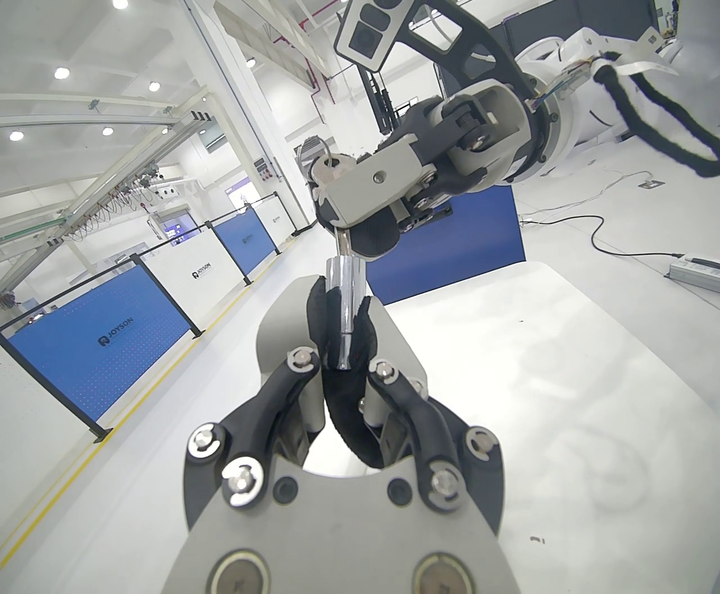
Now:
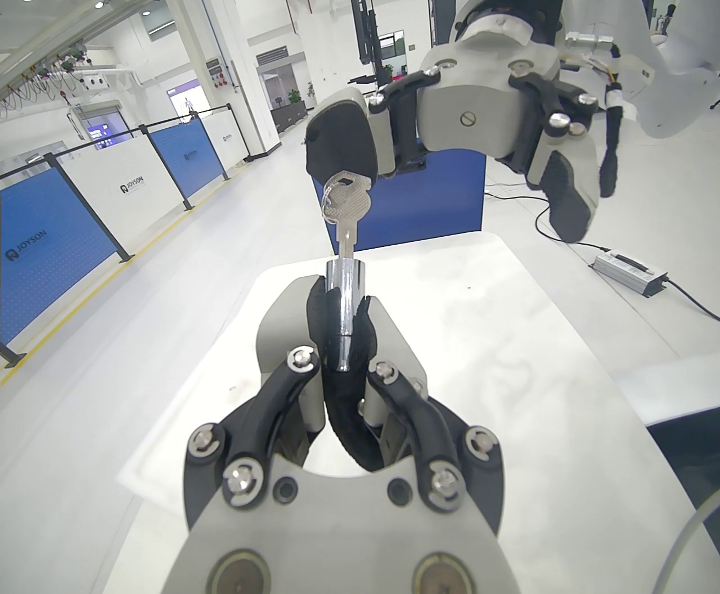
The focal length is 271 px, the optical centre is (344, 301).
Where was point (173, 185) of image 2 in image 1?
[235, 266]
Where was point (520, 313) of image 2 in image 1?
[582, 339]
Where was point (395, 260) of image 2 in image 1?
[439, 303]
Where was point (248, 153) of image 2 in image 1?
[295, 228]
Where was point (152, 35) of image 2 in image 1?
[209, 149]
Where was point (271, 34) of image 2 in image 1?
[304, 128]
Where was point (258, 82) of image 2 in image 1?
[297, 170]
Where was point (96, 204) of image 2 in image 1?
[173, 290]
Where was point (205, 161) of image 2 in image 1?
[260, 241]
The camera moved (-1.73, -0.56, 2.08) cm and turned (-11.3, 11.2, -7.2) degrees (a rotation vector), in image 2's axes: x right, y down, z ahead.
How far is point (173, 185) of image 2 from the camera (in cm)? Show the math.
Match in image 1: (235, 266)
Lens distortion: small
With the camera's turn undone = (235, 266) rotated by (11.3, -11.2, 7.2) degrees = (169, 183)
Shift in x = 169 - 173 = -4 px, too small to triangulate
Depth by eye ~ 376.1 cm
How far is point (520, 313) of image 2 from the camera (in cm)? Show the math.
Match in image 1: (582, 339)
Lens distortion: too large to triangulate
Depth by eye ~ 41.6 cm
